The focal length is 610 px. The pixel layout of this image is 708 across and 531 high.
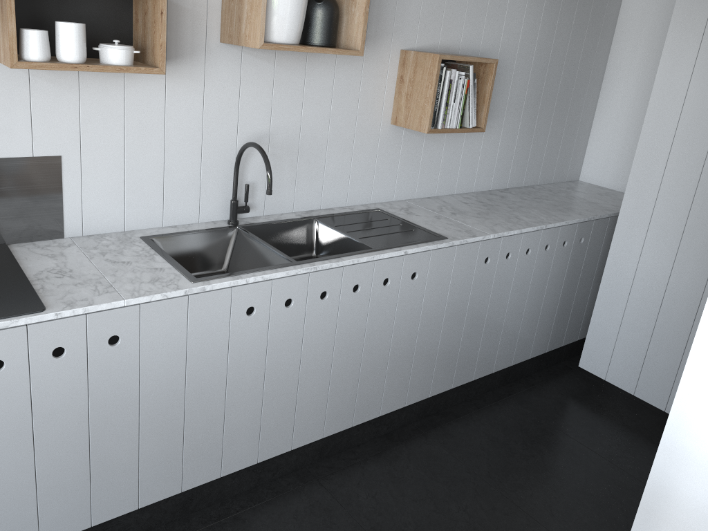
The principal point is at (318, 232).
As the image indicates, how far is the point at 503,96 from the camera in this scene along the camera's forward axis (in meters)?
3.35

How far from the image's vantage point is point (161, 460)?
2020 mm

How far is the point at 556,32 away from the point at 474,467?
2385 mm

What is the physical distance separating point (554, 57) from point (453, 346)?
1.82 meters

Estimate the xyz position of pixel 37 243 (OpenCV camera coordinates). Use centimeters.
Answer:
(-97, 4, 210)

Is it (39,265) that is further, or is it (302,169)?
(302,169)

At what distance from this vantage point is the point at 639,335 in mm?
2979

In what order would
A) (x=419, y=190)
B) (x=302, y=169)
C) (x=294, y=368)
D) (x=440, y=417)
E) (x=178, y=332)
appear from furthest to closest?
(x=419, y=190) → (x=440, y=417) → (x=302, y=169) → (x=294, y=368) → (x=178, y=332)

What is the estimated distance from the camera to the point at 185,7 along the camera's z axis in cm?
217

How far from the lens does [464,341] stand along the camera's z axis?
2.85m

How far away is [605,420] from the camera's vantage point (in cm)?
300

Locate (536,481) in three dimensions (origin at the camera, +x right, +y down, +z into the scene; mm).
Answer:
(904, 1028, 2524)

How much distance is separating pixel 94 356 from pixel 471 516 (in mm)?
1519

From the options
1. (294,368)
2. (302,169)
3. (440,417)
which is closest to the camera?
(294,368)

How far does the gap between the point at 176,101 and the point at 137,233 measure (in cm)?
51

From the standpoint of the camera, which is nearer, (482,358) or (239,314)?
(239,314)

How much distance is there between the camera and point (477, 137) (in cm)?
333

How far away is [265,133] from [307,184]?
1.09ft

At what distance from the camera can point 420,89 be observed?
2742 mm

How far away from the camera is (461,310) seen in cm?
276

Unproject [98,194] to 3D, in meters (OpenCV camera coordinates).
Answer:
(-0.79, -0.14, 2.20)

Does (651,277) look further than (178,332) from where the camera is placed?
Yes

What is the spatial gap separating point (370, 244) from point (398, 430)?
922mm
